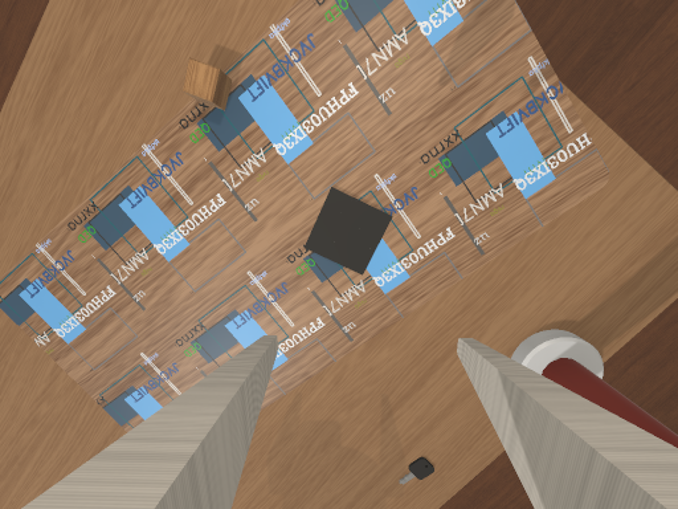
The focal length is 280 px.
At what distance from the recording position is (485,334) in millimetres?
314

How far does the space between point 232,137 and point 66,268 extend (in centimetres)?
24.7

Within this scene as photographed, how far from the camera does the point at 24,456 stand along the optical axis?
375mm

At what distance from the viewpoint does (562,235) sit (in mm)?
287

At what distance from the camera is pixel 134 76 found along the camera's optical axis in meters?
0.271

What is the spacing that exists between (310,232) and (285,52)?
0.173 meters

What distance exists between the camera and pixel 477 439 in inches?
13.51

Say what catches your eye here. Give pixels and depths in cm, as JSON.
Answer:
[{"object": "key", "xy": [419, 469], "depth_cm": 35.2}, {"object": "tile", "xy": [347, 231], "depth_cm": 29.1}, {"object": "cube", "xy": [207, 84], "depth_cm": 24.3}]

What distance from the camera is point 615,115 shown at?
1.063 meters

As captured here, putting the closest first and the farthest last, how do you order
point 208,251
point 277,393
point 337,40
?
1. point 337,40
2. point 208,251
3. point 277,393

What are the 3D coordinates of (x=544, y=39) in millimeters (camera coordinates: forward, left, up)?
(1019, -763, 797)

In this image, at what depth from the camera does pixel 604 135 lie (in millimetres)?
266

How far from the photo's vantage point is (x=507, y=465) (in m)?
1.417

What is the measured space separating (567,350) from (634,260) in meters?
0.118

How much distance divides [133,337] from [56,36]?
1.042ft

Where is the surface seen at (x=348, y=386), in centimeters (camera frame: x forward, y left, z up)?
(33.4, -1.2, -16.0)

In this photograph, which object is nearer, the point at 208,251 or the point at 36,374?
the point at 208,251
